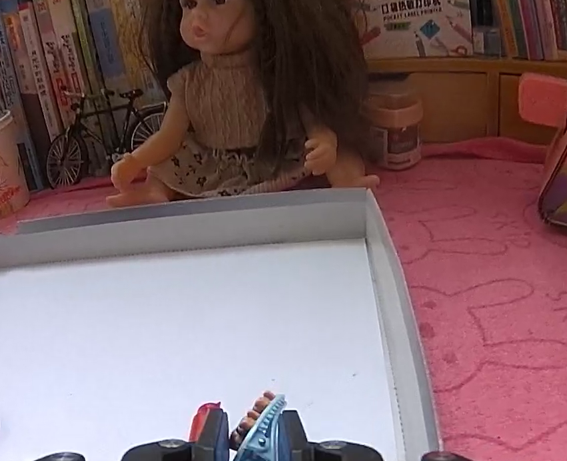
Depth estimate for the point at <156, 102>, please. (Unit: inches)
~19.6 in.
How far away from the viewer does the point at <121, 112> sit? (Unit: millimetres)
~502 mm.
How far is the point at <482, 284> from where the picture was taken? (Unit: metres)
~0.266 m.
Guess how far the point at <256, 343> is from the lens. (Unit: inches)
~9.4 in.
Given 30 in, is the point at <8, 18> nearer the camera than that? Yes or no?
Yes.
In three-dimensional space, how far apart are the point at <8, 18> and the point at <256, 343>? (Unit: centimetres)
~46.8 cm.
